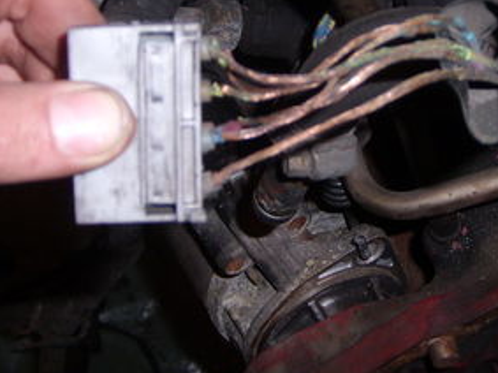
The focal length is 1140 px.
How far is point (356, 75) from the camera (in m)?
0.27
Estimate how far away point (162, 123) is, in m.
0.26
